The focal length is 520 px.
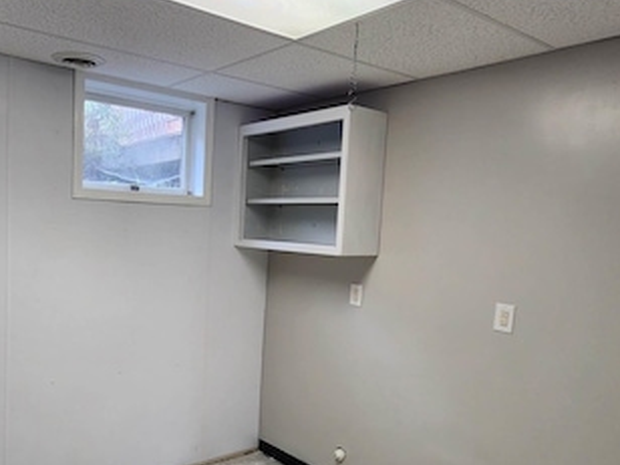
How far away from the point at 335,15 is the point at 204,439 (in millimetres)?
2546

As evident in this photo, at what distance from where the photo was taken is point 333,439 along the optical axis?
10.1ft

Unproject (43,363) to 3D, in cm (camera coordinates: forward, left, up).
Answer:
(239, 138, -67)

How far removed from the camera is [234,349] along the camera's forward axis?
3342 mm

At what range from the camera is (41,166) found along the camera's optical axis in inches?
92.6

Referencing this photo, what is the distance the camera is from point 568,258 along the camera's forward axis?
234 centimetres

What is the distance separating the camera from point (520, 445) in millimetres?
2418

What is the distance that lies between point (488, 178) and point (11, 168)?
7.26 ft

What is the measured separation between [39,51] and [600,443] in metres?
2.82

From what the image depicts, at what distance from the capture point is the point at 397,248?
113 inches

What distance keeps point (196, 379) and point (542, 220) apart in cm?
204

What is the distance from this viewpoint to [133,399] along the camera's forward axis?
280cm

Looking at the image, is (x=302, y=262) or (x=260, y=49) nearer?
(x=260, y=49)

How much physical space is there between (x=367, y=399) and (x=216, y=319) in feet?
3.33

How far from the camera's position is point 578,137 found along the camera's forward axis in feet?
7.68

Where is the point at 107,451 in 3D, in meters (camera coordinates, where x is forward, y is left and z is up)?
(2.67, 1.15, -1.24)

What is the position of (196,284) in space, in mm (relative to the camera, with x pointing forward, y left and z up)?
(3087, 726, -326)

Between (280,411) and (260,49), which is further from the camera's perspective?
(280,411)

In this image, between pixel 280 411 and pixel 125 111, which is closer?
pixel 125 111

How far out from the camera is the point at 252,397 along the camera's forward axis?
3480 millimetres

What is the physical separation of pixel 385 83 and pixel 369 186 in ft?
1.77

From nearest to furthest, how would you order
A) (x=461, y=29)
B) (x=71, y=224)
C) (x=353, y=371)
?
(x=461, y=29)
(x=71, y=224)
(x=353, y=371)

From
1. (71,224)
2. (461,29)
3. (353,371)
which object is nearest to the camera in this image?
(461,29)
